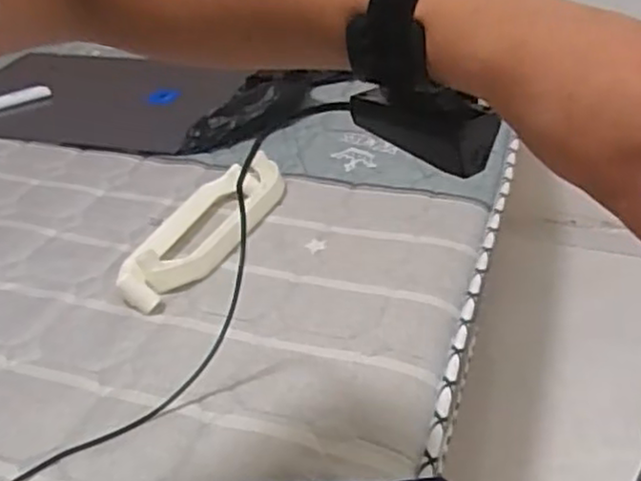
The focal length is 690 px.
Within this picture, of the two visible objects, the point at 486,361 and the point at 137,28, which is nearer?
the point at 137,28

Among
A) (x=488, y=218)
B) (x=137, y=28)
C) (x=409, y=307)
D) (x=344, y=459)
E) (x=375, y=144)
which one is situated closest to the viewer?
(x=137, y=28)

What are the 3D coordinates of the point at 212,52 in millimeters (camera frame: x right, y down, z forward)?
(-53, -92, 337)

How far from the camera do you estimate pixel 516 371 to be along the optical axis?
125.5 cm

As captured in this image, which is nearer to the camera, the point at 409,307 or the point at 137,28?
the point at 137,28

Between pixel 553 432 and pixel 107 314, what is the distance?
0.74 metres

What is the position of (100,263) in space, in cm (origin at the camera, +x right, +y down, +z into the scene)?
(-27.9, 3.0, 87.0)

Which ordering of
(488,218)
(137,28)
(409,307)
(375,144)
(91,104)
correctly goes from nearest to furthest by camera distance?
1. (137,28)
2. (409,307)
3. (488,218)
4. (375,144)
5. (91,104)

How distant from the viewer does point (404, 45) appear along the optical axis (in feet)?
0.91

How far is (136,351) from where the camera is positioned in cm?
75.1

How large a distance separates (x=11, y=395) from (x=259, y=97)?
1.967ft

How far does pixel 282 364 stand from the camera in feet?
2.35

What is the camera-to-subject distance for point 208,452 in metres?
0.64

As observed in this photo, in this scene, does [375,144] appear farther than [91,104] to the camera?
No

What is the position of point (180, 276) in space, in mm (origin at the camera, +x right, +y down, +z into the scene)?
(-166, 42, 813)

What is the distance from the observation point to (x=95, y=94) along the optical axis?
49.16 inches

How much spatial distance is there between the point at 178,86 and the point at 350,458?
0.83 metres

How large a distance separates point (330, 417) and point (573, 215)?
1.05 meters

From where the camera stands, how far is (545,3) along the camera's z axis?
0.874 feet

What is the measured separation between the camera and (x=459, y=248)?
2.820 feet

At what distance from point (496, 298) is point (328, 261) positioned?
0.65 metres

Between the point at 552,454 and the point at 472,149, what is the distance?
90.9cm

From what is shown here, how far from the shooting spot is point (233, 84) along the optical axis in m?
1.18
